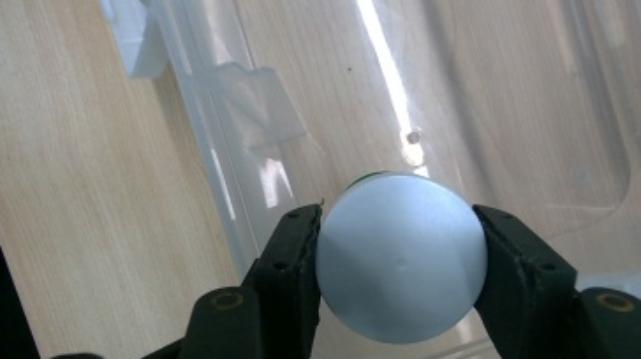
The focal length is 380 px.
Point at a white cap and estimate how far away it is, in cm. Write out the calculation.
Location: (402, 245)
Endpoints: (317, 258), (485, 258)
Span in the image = 485 - 317 = 168 px
Real span ≈ 3.8 cm
Depth = focal length * real span / span in the image = 380 * 3.8 / 168 = 8.6 cm
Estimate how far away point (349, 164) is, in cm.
20.0
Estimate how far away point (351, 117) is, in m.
0.20
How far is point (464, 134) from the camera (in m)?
0.20
